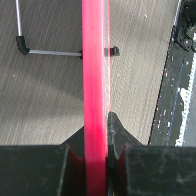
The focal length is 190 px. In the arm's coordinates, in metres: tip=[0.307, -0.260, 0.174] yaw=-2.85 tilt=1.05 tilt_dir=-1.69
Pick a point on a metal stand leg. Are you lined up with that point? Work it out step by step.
Metal stand leg: pixel (48, 53)
Going straight down, the gripper lands at: (43, 109)
Error right in the image ≈ 0.005 m
Error up in the image ≈ 0.085 m
Image right, in the arm's axes = (cos(yaw), sin(yaw)) = (cos(-2.85), sin(-2.85)) = (-0.958, -0.287)
Image up, in the arm's axes = (-sin(yaw), cos(yaw)) = (0.287, -0.958)
Move = error right × image right + error up × image up = 0.005 × (-0.958, -0.287) + 0.085 × (0.287, -0.958) = (0.020, -0.083) m
New position = tip + move = (0.307, -0.260) + (0.020, -0.083) = (0.327, -0.343) m
Distance to move = √(0.020² + (-0.083)²) = 0.085 m
Lined up (within 0.02 m)? 0.085 ≥ 0.02, so no
